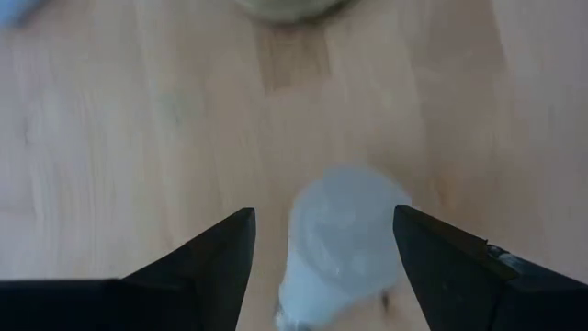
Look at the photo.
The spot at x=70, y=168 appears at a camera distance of 22.9 centimetres.
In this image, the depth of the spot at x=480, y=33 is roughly 15.0 centimetres.
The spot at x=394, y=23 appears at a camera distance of 16.2 centimetres.
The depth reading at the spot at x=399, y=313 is 16.2 centimetres.
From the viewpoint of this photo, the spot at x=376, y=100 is 16.5 centimetres away.
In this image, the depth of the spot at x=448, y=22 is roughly 15.4 centimetres.
